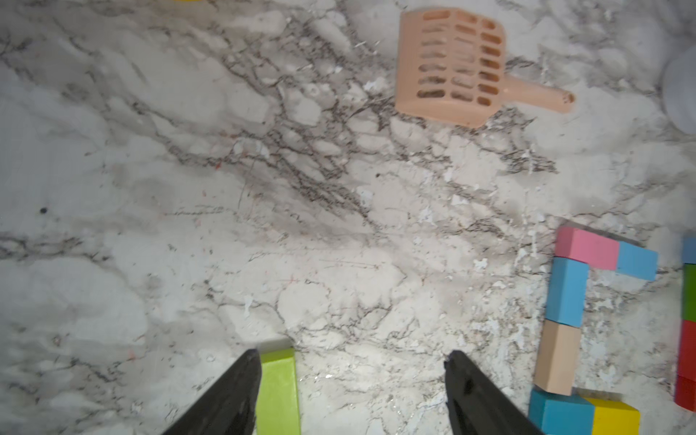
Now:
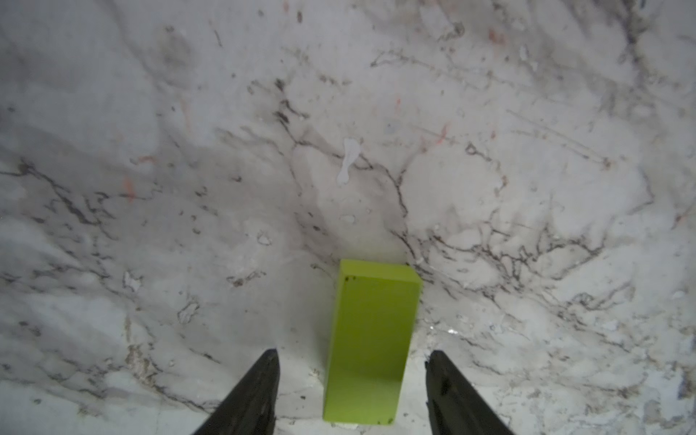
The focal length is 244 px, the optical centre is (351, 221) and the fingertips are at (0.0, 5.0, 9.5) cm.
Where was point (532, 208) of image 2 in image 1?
[348, 298]
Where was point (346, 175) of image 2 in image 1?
[248, 312]
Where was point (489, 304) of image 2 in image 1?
[343, 354]
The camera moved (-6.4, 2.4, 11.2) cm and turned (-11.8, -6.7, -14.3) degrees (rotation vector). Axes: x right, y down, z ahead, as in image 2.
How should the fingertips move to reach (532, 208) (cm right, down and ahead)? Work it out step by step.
In image 1: (348, 298)
Lens distortion: small
Without the rotation = (348, 298) rotated by (11.8, 6.7, 14.3) degrees = (364, 246)
Parallax in x = 364 − 532 = -168 px
Pixels from centre = 364 − 351 = 13 px
Depth = (focal length × move right − pixels from centre × move ahead) / parallax = (244 × (-6.4) − 13 × 11.2) / (-168) = (-1561.6 − 145.6) / (-168) = -1707.2 / (-168) = 10.2 cm
Right of the camera = (x − centre x) × depth / focal length = (532 − 351) × 10.2 / 244 = 7.6 cm
Down from the camera = (y − centre y) × depth / focal length = (208 − 221) × 10.2 / 244 = -0.5 cm
From the fingertips = (right, down, depth) − fingertips = (7.6, -0.5, 10.2) − (0.0, 5.0, 9.5) = (7.6, -5.5, 0.7) cm
Between the fingers? no
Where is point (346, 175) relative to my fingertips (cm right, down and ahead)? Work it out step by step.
In image 1: (248, 312)
Lens distortion: small
Without the rotation = (248, 312) rotated by (11.8, 6.7, 14.3) degrees = (272, 234)
Parallax in x = 272 − 346 = -74 px
Pixels from centre = 272 − 351 = -79 px
Depth = (focal length × move right − pixels from centre × move ahead) / parallax = (244 × (-6.4) − (-79) × 11.2) / (-74) = (-1561.6 − (-884.8)) / (-74) = -676.8 / (-74) = 9.1 cm
Right of the camera = (x − centre x) × depth / focal length = (346 − 351) × 9.1 / 244 = -0.2 cm
Down from the camera = (y − centre y) × depth / focal length = (175 − 221) × 9.1 / 244 = -1.7 cm
From the fingertips = (right, down, depth) − fingertips = (-0.2, -1.7, 9.1) − (0.0, 5.0, 9.5) = (-0.2, -6.7, -0.4) cm
Between the fingers? no
